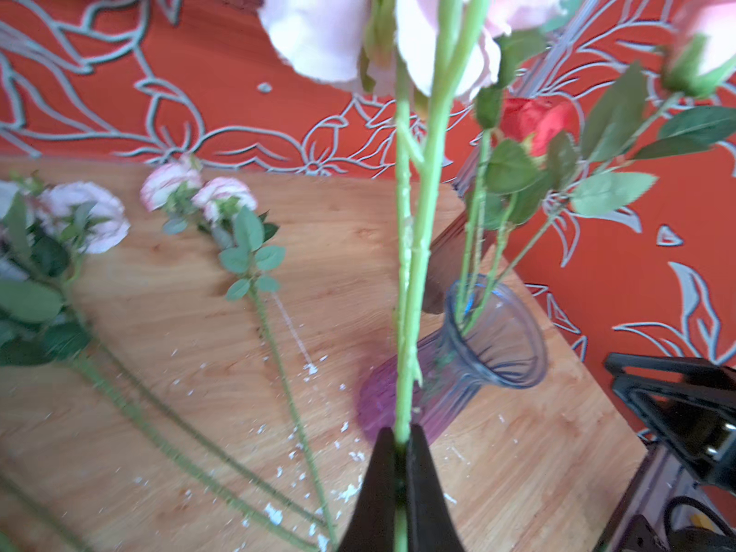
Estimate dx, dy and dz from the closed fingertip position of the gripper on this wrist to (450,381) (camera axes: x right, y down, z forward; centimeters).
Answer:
(6.4, 3.8, 16.9)

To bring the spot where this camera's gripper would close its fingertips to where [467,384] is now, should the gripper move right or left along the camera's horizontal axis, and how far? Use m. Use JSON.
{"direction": "right", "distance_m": 0.077}

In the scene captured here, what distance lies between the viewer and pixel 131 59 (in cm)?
41.6

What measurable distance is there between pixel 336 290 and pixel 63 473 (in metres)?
0.319

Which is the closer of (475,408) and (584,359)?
(475,408)

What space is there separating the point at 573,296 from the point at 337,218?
575 millimetres

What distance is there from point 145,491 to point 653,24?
978mm

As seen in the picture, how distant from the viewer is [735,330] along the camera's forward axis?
478 mm

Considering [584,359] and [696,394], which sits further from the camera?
[584,359]

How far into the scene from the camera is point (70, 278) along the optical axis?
36.8 centimetres

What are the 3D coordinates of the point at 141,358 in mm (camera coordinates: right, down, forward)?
(-233, 80, 349)

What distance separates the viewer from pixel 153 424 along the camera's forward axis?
0.320 m

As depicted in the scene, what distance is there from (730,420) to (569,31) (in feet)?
2.516

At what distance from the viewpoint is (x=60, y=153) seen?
1.507 feet

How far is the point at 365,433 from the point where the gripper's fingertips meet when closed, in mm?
311

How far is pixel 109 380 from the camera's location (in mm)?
329

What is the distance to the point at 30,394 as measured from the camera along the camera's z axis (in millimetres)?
303

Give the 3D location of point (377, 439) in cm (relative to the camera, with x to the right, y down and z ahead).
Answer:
(0.3, 4.4, 9.0)

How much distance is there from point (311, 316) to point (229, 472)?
0.622ft

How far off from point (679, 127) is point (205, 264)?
20.33 inches

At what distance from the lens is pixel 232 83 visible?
0.481 m

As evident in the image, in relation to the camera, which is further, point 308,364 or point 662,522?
point 662,522

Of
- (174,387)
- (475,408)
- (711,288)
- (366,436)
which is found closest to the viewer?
(174,387)

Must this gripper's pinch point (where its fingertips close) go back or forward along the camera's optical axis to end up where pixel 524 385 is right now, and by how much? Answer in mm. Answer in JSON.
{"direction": "forward", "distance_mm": 131}

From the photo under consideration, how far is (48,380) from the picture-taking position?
31.3 cm

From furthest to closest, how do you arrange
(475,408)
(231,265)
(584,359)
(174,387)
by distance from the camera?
1. (584,359)
2. (475,408)
3. (231,265)
4. (174,387)

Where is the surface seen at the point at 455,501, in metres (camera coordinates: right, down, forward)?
(0.109, 0.257, 0.375)
